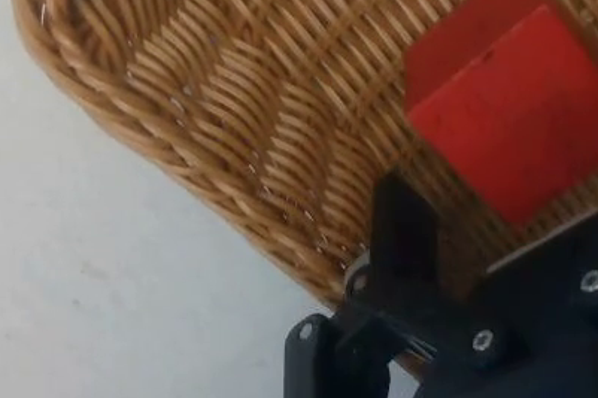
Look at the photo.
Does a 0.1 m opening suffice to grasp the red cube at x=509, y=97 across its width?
yes
